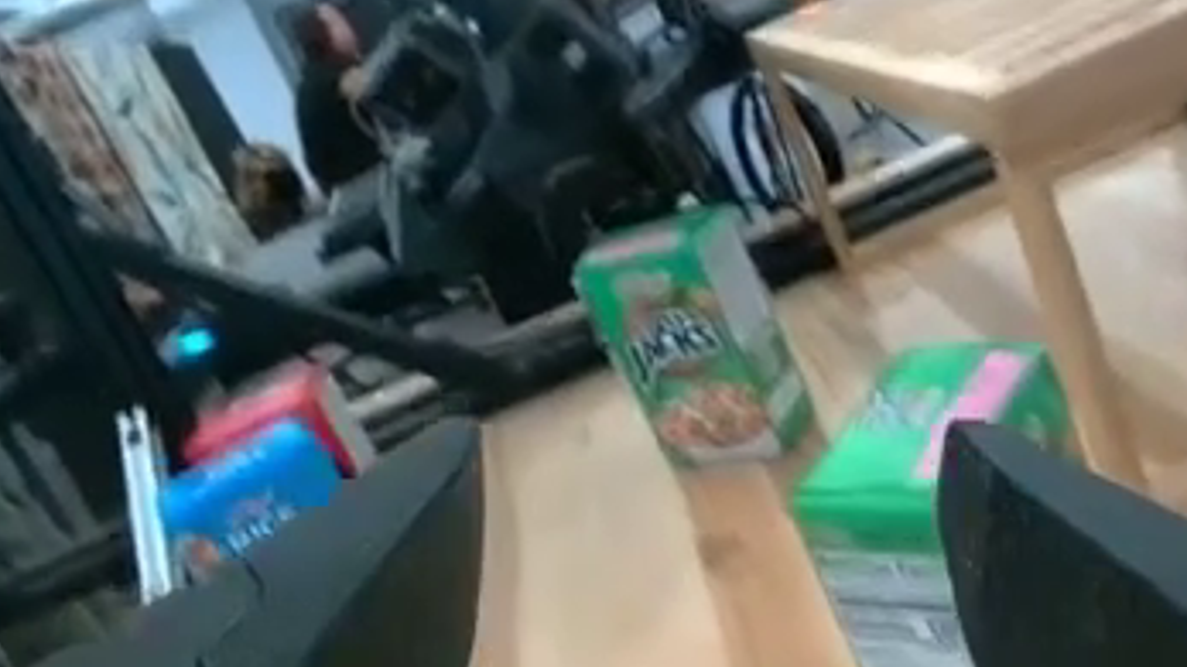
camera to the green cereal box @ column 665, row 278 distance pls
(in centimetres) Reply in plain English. From where the picture was taken, the green cereal box @ column 665, row 278 is about 53.9 centimetres away.
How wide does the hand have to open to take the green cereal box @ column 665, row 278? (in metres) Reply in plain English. The span of the green cereal box @ column 665, row 278 from edge to edge is 0.085 metres.
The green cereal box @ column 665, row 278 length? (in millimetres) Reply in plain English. The longest measurement of the green cereal box @ column 665, row 278 is around 133 millimetres.
